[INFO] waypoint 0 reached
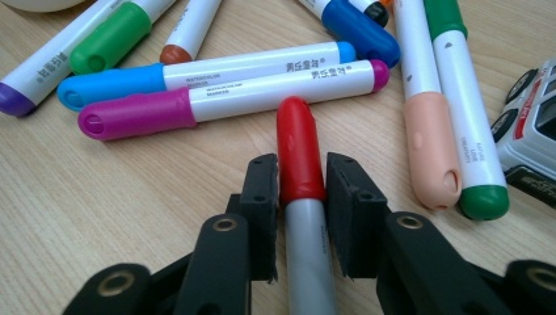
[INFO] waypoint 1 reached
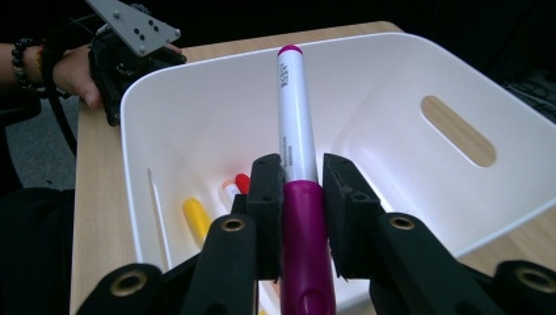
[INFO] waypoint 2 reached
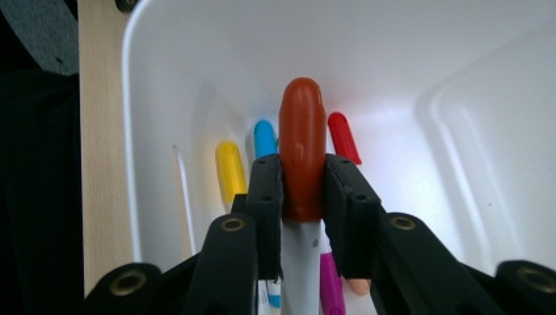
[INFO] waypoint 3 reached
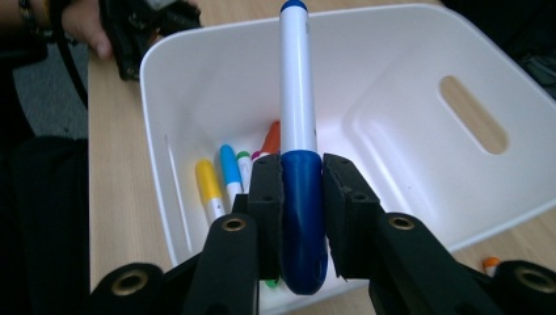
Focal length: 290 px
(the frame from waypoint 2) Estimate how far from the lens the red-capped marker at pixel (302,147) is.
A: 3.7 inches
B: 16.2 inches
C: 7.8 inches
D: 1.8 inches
A: 3.7 inches
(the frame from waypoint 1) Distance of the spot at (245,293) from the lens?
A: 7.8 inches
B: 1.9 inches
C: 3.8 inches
B: 1.9 inches
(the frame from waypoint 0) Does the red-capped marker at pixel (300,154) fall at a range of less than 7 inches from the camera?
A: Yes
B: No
A: Yes
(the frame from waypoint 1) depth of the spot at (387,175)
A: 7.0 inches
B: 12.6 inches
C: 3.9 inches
B: 12.6 inches
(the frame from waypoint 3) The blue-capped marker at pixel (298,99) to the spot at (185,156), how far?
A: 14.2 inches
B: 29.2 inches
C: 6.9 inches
C: 6.9 inches
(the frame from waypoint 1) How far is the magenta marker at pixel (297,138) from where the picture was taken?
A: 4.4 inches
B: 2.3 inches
A: 4.4 inches
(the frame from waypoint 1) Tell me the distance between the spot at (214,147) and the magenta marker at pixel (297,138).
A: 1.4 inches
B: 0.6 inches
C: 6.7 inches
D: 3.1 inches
C: 6.7 inches
